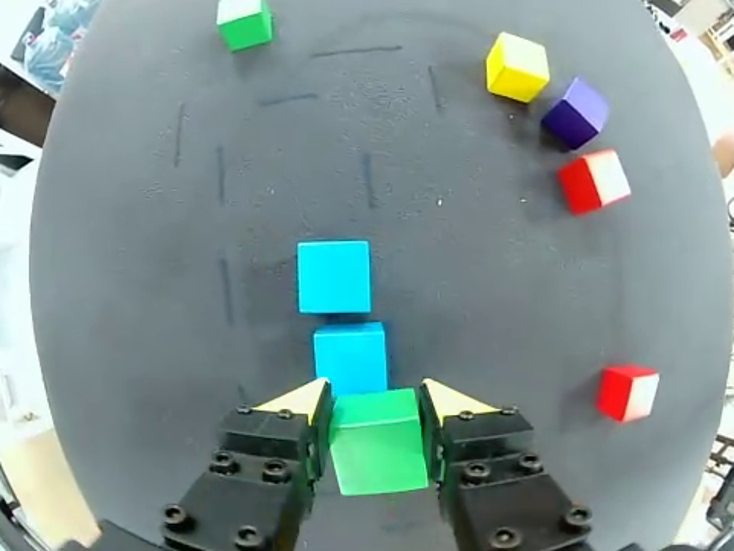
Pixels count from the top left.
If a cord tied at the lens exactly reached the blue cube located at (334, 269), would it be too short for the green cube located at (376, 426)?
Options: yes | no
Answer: no
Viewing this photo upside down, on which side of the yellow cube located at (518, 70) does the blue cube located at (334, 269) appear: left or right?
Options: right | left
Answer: right
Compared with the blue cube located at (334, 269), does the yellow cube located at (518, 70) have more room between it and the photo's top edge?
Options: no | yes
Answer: no
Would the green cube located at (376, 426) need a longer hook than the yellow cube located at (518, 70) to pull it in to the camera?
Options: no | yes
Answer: no
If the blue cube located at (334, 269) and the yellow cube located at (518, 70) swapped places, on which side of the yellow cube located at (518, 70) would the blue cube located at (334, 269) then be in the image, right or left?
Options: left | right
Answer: right
